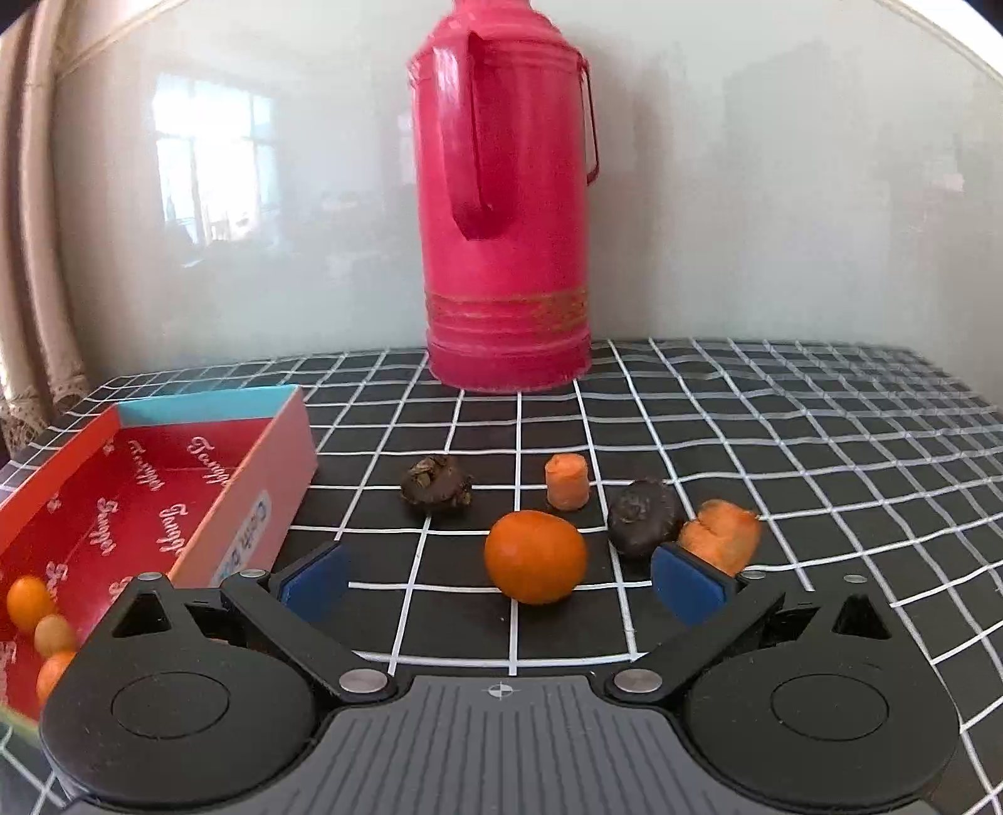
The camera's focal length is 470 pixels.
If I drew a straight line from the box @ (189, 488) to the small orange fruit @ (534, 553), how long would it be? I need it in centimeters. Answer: 23.6 cm
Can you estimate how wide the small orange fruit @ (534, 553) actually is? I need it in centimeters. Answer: 4.0 cm
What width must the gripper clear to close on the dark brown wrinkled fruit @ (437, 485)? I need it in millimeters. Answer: 37 mm
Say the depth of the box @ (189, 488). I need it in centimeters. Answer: 26.0 cm
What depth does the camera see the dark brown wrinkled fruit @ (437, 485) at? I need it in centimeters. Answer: 23.6 cm
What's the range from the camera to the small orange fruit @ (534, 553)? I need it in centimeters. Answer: 17.1 cm
